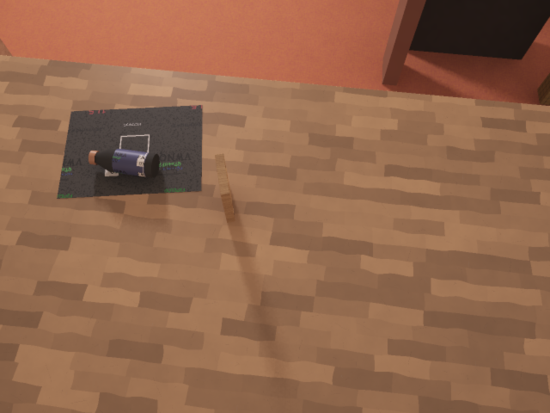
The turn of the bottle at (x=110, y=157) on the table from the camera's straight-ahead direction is 81°.
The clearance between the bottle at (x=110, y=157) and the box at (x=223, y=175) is 0.14 metres.
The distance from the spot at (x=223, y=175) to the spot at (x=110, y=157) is 0.27 metres.
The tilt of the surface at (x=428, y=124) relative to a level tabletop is 0°.
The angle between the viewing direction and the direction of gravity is 26°.
